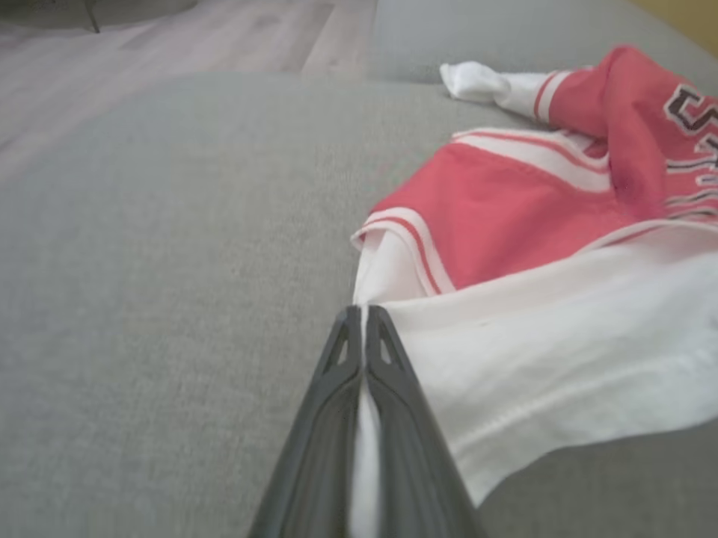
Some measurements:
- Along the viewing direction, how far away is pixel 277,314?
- 14.8 cm
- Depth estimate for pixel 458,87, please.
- 30.1 cm
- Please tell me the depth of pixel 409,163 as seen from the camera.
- 22.4 cm
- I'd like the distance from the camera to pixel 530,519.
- 10.5 cm
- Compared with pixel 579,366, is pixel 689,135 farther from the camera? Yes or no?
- yes
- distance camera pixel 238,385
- 12.9 cm
